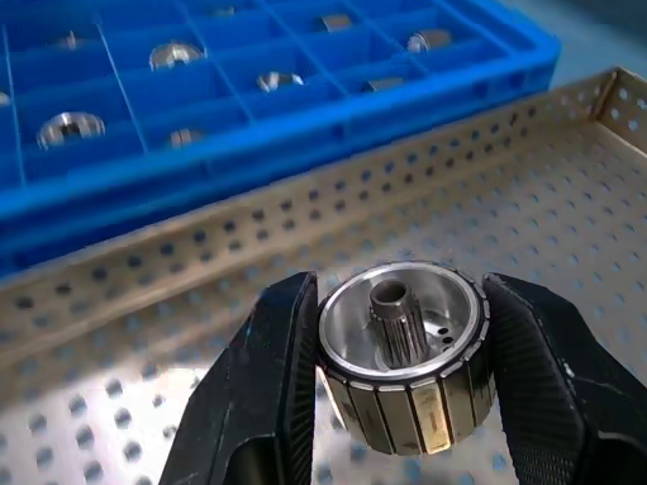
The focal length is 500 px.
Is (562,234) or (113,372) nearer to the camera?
(113,372)

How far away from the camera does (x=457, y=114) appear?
26.9cm

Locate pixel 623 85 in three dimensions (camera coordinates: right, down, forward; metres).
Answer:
(0.191, -0.100, 0.309)

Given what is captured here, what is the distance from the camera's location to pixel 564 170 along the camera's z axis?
0.967ft

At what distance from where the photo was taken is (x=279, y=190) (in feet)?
0.75

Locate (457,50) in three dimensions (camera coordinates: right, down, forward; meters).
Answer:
(0.086, -0.123, 0.318)

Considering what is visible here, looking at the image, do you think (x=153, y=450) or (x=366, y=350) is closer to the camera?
(x=366, y=350)

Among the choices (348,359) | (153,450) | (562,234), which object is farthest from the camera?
(562,234)

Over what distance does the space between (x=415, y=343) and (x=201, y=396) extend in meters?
0.04

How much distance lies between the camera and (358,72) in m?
0.30

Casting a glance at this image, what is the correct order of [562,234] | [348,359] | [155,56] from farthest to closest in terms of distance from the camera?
[155,56]
[562,234]
[348,359]

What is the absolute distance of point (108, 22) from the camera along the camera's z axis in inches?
14.33

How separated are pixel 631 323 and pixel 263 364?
0.702 feet

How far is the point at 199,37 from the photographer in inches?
13.15

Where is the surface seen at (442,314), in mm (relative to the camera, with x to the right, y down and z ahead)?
(23, 14, 95)

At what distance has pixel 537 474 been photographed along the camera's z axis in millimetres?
70

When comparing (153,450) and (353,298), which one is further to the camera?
(153,450)

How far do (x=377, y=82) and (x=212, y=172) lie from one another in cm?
12.7

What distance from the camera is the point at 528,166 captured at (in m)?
0.30

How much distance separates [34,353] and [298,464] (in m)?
0.19

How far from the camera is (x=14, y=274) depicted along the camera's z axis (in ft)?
0.69

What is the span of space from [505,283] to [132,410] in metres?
0.17

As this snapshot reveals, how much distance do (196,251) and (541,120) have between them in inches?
8.66
